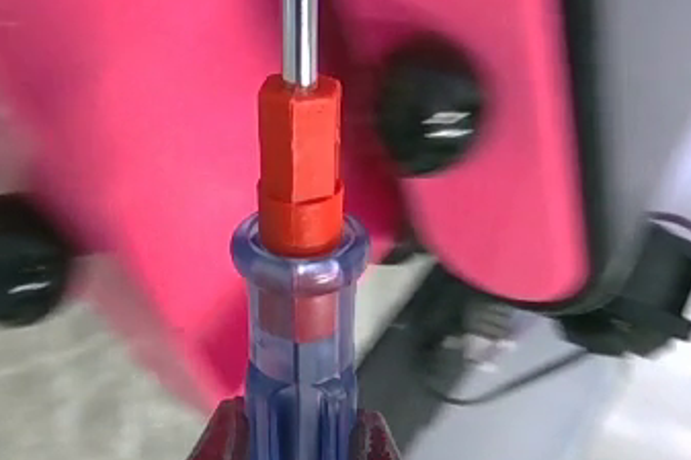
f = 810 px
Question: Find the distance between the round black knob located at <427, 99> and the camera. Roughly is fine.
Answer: Approximately 17 cm.

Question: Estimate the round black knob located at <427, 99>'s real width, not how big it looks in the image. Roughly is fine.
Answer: About 2 cm, judging by the image.

